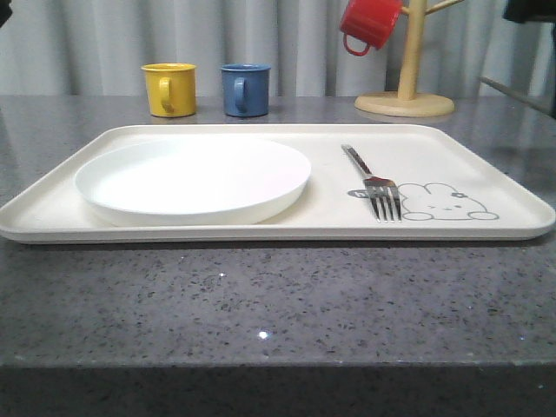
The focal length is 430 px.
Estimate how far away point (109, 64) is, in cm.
75.5
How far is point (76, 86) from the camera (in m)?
0.835
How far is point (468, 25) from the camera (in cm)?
80.1
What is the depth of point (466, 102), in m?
0.840
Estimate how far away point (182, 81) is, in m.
0.596
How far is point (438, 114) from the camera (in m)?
0.626
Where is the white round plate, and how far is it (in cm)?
(115, 183), 36.4 cm
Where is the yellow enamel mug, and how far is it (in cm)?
(171, 85), 58.8 cm
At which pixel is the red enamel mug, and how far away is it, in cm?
(373, 22), 60.8 cm
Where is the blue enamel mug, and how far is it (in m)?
(246, 84), 0.592 m
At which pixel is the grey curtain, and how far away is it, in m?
(49, 48), 0.747 m
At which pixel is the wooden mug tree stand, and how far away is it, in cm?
(406, 102), 66.5 cm
